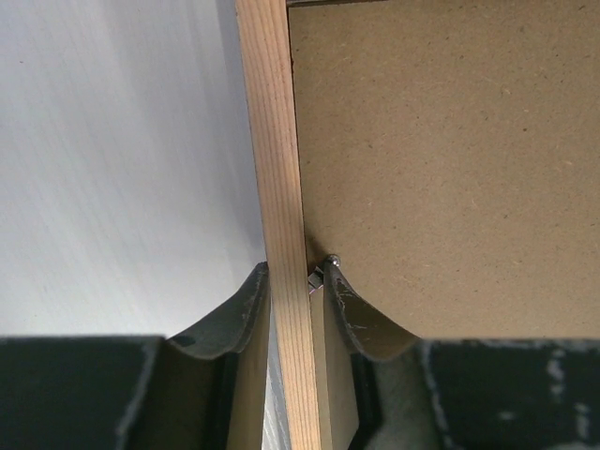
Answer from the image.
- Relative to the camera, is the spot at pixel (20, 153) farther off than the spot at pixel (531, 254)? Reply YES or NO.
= NO.
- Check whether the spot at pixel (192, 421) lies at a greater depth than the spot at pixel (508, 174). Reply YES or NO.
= NO.
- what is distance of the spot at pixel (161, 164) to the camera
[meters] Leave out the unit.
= 0.133
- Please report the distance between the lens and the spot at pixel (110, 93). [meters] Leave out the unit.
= 0.124
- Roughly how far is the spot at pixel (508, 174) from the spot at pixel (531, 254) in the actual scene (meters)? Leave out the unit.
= 0.040
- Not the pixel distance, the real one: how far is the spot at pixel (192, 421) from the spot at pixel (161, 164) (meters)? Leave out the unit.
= 0.105
